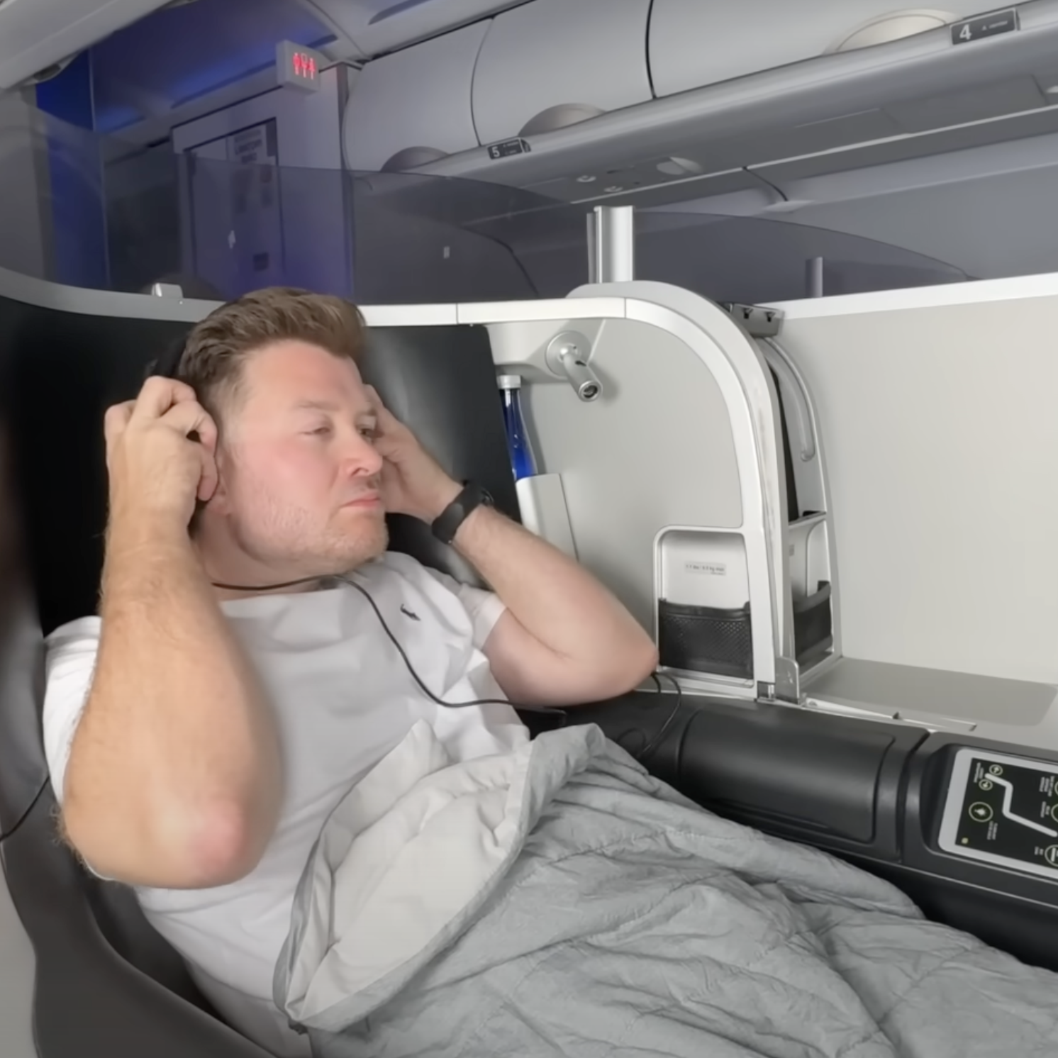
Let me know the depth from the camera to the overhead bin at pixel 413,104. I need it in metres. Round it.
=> 2.9 metres
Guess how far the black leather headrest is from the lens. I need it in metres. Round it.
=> 1.4 metres
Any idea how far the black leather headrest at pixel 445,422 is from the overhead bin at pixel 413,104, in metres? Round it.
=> 1.7 metres
